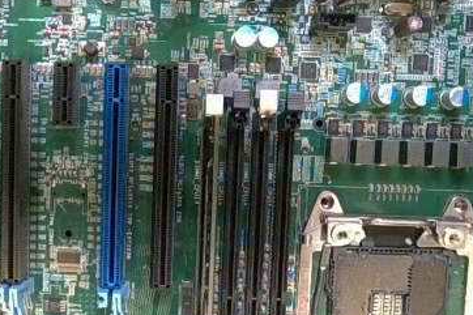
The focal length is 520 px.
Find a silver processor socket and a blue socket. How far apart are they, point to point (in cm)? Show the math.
Silver processor socket: at (387, 294), depth ≈ 21.4 cm
Blue socket: at (113, 175), depth ≈ 20.7 cm
Difference in the image plane ≈ 12.4 cm
Depth difference = 21.4 - 20.7 = 0.7 cm
Total distance = √(difference in the image plane² + depth difference²) = √(12.4² + 0.7²) = 12.4 cm
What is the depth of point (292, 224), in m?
0.213
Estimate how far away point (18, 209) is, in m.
0.205
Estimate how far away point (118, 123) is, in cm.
20.4
